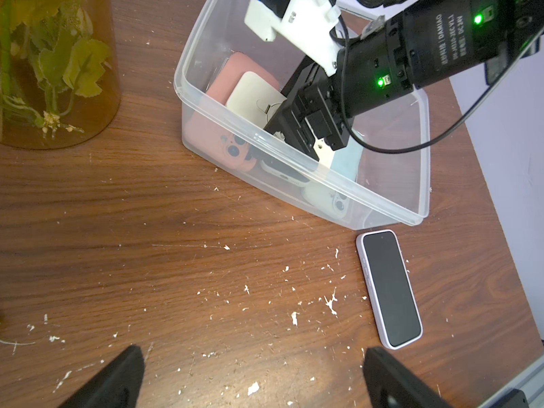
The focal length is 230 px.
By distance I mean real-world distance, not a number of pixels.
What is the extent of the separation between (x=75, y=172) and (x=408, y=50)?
0.305m

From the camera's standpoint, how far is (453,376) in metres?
0.367

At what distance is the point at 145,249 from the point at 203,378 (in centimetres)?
13.2

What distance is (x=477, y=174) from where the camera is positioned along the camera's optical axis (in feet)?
1.996

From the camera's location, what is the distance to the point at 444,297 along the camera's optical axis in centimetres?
41.4

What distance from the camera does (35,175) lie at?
0.192m

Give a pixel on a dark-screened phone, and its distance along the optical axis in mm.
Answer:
(389, 287), 343 mm

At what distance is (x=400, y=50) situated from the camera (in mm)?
193

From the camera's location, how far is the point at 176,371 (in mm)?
201

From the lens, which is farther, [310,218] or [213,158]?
[310,218]

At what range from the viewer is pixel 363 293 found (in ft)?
1.096

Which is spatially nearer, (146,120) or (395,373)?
(395,373)

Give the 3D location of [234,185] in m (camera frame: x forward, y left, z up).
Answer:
(0.286, 0.048, 0.020)

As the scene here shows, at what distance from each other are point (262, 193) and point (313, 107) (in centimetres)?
11.8

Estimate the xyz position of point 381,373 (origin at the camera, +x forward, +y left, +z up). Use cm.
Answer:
(8.1, -3.8, -5.6)

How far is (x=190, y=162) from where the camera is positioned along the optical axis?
0.878 feet

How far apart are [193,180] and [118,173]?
0.077m

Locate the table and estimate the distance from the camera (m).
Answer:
[135, 213], 0.223 m

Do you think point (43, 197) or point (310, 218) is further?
point (310, 218)
